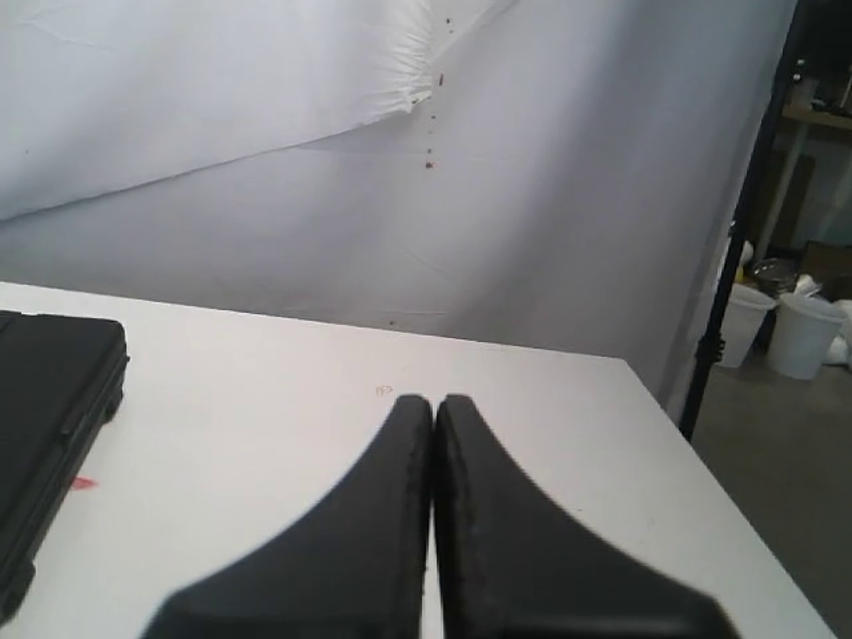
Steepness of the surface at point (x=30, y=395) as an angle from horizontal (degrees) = 1
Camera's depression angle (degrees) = 22
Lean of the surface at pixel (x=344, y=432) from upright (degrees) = 90
